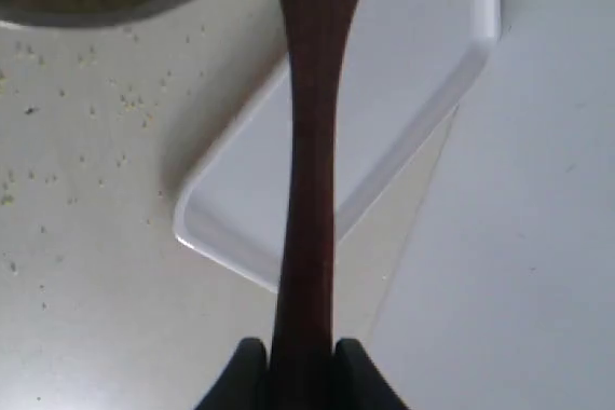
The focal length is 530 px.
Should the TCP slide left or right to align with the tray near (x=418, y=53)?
right
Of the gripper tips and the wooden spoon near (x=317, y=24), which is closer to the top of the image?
the wooden spoon near (x=317, y=24)
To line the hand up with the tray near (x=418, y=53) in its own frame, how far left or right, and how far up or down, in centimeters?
8.2 to the right, 6.1 up
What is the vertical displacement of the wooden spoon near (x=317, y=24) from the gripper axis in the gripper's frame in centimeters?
7.4 up
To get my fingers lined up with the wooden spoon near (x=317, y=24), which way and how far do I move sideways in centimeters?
0.4 to the right
